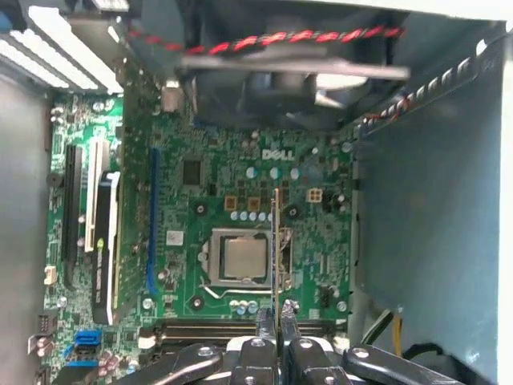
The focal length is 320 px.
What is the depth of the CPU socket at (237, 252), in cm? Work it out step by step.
Real size ≈ 4.6 cm
Edge pixels: (237, 228), (237, 287)
Size in pixels = 287 - 228 = 59 px
Distance = focal length × real size / size in pixels = 320 × 4.6 / 59 = 24.9 cm
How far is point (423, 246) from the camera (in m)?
0.177
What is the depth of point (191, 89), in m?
0.157
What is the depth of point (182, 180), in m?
0.256
